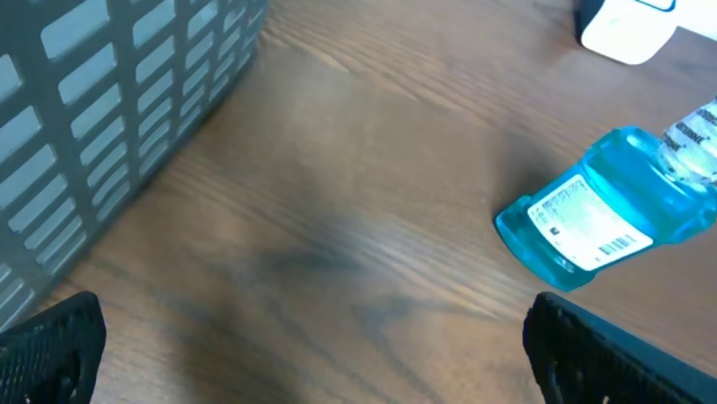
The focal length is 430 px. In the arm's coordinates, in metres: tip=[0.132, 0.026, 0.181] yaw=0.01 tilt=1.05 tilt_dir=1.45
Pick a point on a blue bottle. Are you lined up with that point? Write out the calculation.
Blue bottle: pixel (611, 206)
Going straight down, the gripper lands at: (237, 398)
Gap right in the image ≈ 0.211 m
Gap up in the image ≈ 0.101 m
Image right, in the arm's axes = (cos(yaw), sin(yaw)) = (cos(0.01), sin(0.01)) = (1.000, 0.010)
Image up, in the arm's axes = (-sin(yaw), cos(yaw)) = (-0.010, 1.000)
Move = gap right × image right + gap up × image up = 0.211 × (1.000, 0.010) + 0.101 × (-0.010, 1.000) = (0.210, 0.103) m
Target = tip + move = (0.132, 0.026) + (0.210, 0.103) = (0.342, 0.129) m
Distance to move = √(0.210² + 0.103²) = 0.234 m
Lined up (within 0.02 m)? 0.234 ≥ 0.02, so no
